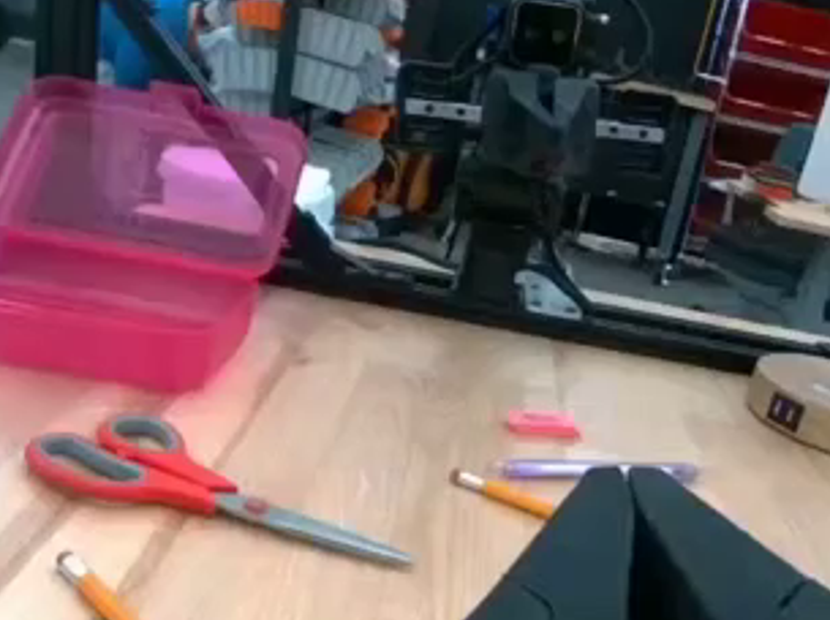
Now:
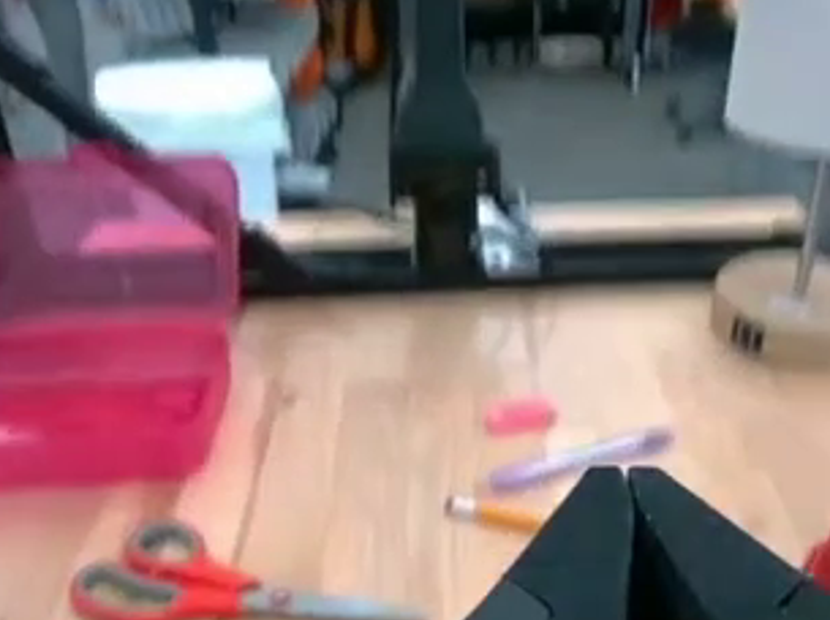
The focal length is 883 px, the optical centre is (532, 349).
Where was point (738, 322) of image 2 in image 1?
[778, 398]
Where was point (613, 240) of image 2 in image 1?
[654, 318]
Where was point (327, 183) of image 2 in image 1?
hidden
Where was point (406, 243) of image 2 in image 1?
[450, 274]
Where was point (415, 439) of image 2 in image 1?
[428, 419]
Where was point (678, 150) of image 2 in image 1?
hidden
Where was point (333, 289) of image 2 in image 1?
[369, 295]
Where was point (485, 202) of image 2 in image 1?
[540, 246]
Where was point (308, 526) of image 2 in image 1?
[300, 460]
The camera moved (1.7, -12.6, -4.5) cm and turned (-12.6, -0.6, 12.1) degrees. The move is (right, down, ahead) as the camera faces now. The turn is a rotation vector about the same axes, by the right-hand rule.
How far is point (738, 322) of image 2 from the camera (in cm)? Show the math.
In image 1: (778, 398)
Lens distortion: small
Without the rotation = (778, 398) rotated by (12.6, 0.6, -12.1) degrees = (777, 148)
Parallax in y = 148 - 322 = -174 px
Pixels from centre = 148 - 349 = -201 px
Depth = (focal length · move down - pixels from centre · move ahead) / parallax = (883 · (-12.6) - (-201) · (-4.5)) / (-174) = (-11125.8 - 904.5) / (-174) = -12030.3 / (-174) = 69.1 cm
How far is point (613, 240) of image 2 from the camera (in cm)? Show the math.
In image 1: (654, 318)
Lens distortion: small
Without the rotation = (654, 318) rotated by (12.6, 0.6, -12.1) degrees = (637, 93)
Parallax in y = 93 - 240 = -147 px
Pixels from centre = 93 - 349 = -256 px
Depth = (focal length · move down - pixels from centre · move ahead) / parallax = (883 · (-12.6) - (-256) · (-4.5)) / (-147) = (-11125.8 - 1152) / (-147) = -12277.8 / (-147) = 83.5 cm
